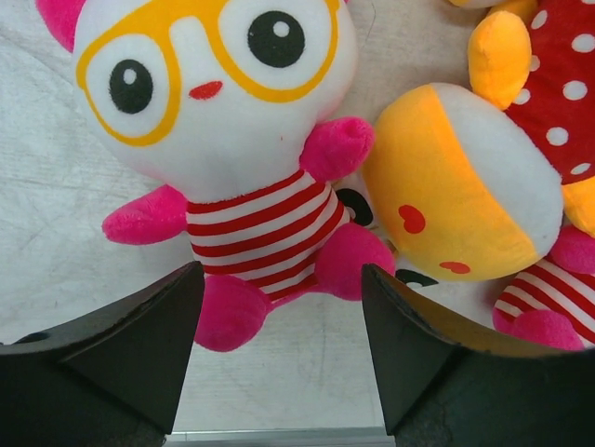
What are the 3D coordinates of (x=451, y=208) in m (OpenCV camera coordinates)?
(0.072, -0.009, 0.168)

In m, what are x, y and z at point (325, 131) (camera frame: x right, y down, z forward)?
(0.014, -0.043, 0.164)

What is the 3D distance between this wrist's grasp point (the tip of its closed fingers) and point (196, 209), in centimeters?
5.4

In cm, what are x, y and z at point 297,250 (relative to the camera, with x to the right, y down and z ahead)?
(0.1, 1.1, 18.4)

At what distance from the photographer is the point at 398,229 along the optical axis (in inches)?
7.48

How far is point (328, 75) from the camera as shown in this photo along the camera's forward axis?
0.494 ft

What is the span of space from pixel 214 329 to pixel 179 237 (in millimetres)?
75

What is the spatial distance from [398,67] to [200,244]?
16.0 cm

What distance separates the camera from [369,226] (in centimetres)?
22.2

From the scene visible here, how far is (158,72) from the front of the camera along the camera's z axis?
0.14 metres

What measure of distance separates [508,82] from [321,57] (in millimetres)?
86

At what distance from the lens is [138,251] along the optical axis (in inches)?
9.02

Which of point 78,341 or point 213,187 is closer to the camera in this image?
point 78,341

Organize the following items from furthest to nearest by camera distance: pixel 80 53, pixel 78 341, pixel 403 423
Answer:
pixel 80 53 → pixel 403 423 → pixel 78 341

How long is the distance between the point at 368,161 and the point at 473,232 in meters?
0.06

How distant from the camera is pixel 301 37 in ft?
0.46

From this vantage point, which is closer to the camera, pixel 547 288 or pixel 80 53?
pixel 80 53

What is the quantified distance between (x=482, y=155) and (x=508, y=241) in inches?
1.75

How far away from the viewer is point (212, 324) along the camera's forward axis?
180 millimetres

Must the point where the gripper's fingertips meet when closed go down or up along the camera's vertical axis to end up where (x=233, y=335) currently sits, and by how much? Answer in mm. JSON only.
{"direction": "down", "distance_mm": 36}

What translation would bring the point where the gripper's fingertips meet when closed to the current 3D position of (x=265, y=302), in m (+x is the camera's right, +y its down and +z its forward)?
(-0.011, 0.022, 0.045)

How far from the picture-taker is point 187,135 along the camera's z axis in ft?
0.48

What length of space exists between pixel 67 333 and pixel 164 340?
1.24 inches

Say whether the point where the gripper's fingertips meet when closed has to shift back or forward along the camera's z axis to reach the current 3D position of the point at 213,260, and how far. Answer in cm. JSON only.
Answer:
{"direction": "forward", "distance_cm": 3.7}

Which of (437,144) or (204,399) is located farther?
(204,399)

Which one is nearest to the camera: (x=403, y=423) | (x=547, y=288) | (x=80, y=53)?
(x=403, y=423)

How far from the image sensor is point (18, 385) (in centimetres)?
5.2
